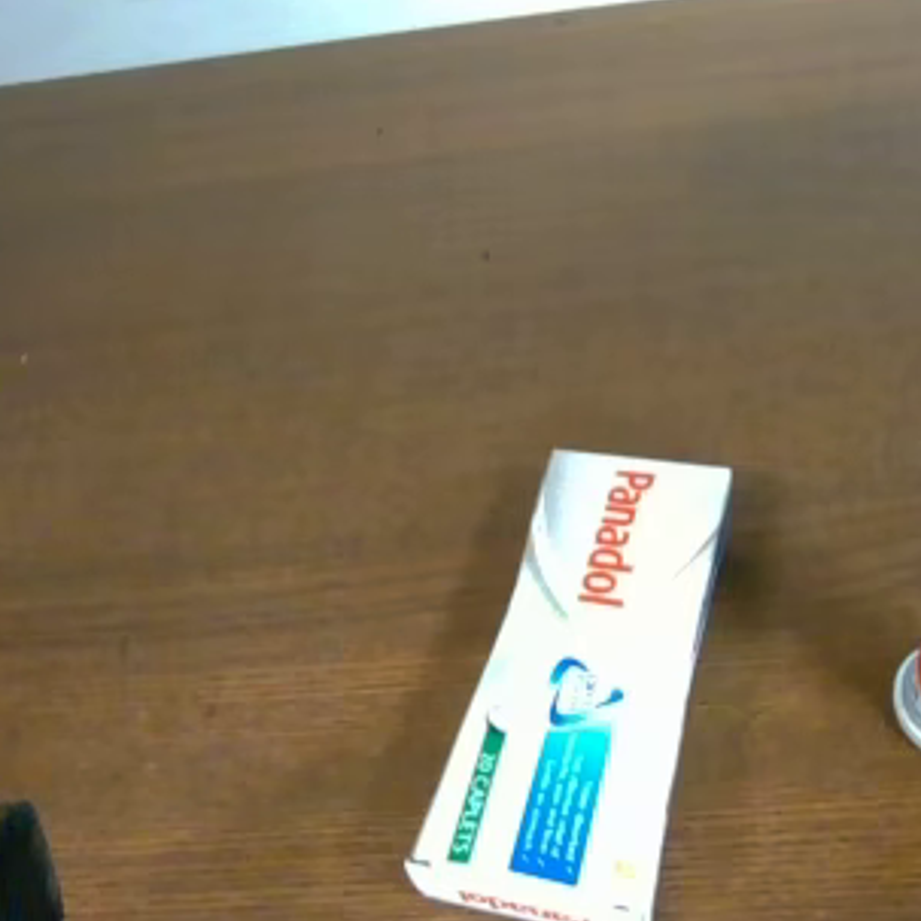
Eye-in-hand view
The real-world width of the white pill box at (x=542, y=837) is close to 0.05 meters.
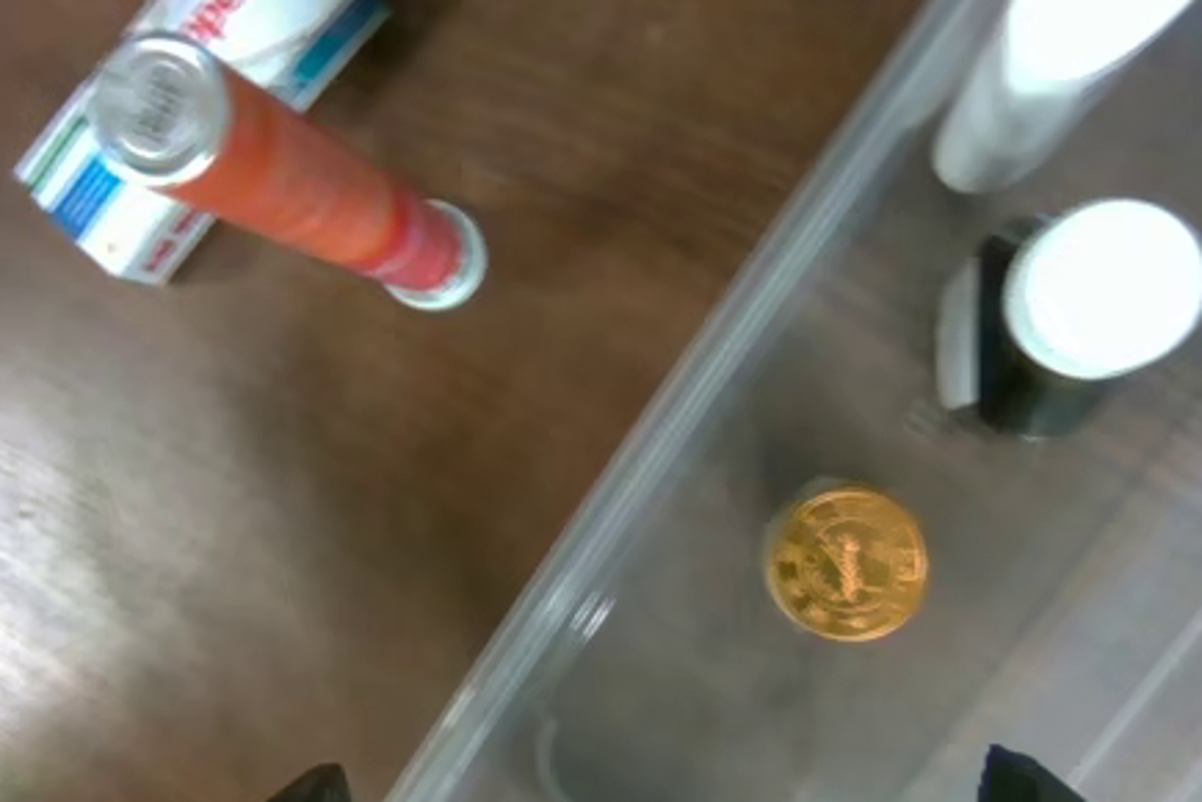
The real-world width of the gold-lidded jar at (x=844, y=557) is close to 0.04 meters.
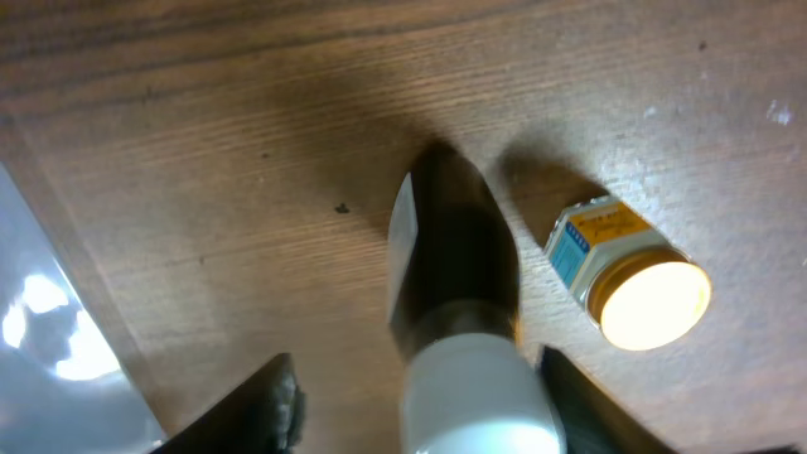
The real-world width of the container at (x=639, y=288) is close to 0.04 meters.
